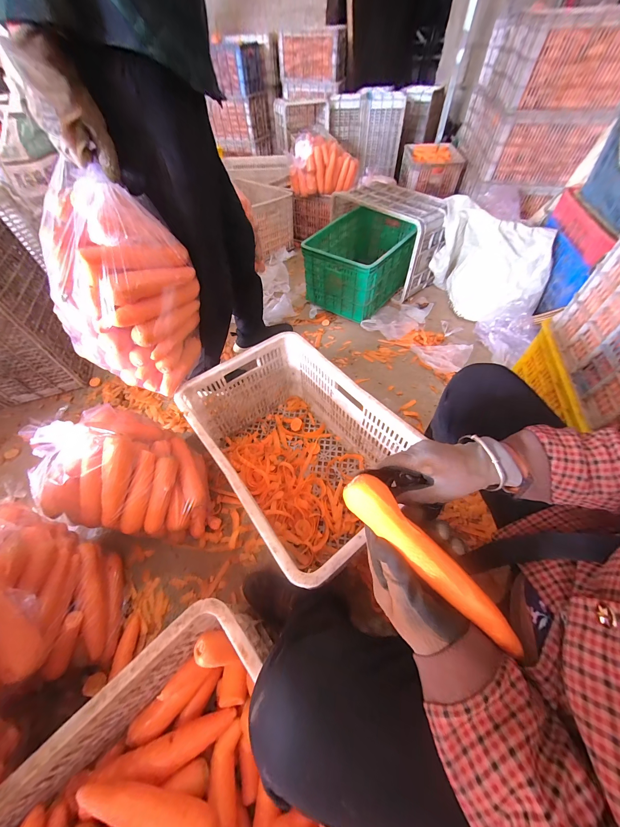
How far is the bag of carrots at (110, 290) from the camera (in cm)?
54.5
